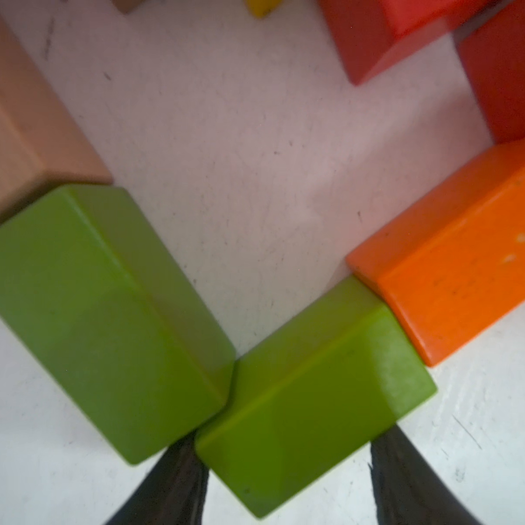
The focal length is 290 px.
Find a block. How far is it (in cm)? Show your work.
Location: (77, 274)
Endpoints: (27, 208), (187, 432)
Size in the image = sqrt((187 - 27)**2 + (432 - 208)**2) = 275 px
Physical size ~ 6.0 cm
Distance from the camera = focal length * physical size / size in the image = 290 * 6.0 / 275 = 6.3 cm
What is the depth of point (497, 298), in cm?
7.7
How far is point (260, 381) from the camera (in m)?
0.081
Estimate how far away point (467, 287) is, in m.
0.075
